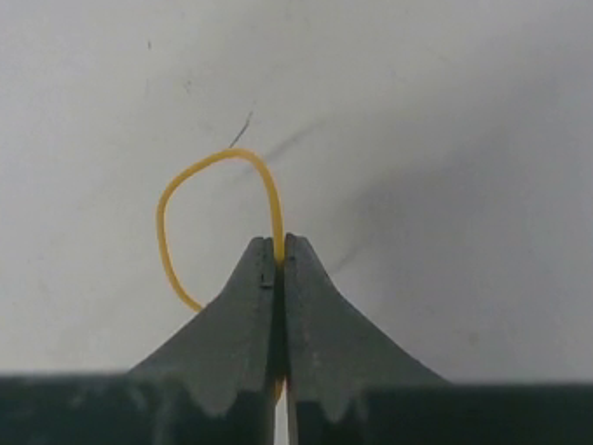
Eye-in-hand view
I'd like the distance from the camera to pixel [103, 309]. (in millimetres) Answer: 242
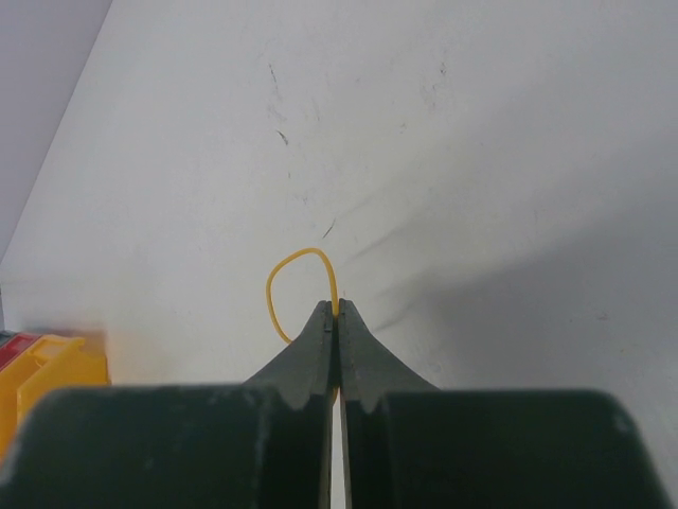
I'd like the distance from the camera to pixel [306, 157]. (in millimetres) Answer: 238
